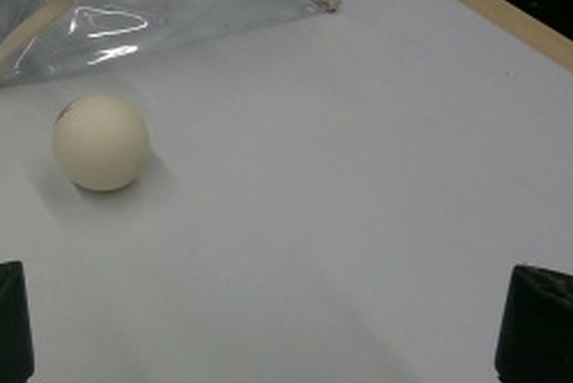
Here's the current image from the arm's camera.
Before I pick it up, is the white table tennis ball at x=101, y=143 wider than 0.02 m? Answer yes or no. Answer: yes
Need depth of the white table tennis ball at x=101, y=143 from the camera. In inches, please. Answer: 7.7 in
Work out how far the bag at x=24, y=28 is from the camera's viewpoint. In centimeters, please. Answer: 23.6 cm
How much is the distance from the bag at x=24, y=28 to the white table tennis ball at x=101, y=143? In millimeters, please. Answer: 90 mm
